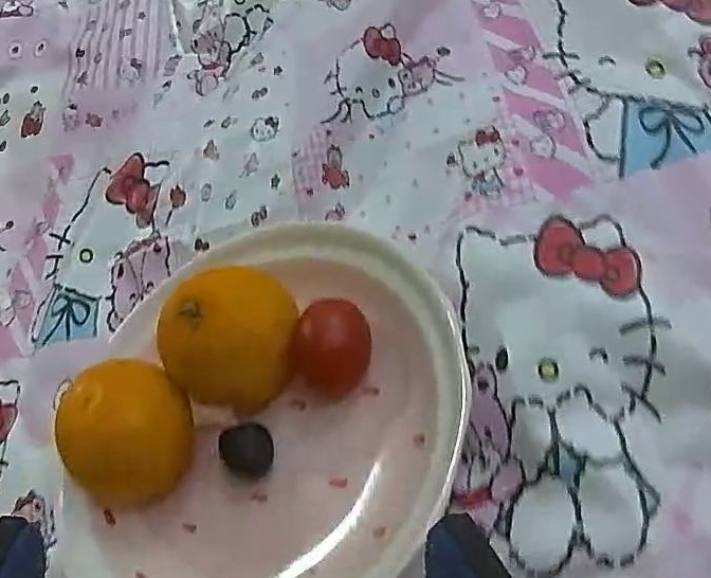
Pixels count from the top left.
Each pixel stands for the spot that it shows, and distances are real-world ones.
* **spatial distance pixel (582, 143) to pixel (3, 72):** 45.6 cm
* **viewer distance to the cherry tomato @ (331, 347):** 25.8 cm
* **distance the dark grape @ (245, 448) to pixel (326, 202):** 12.5 cm
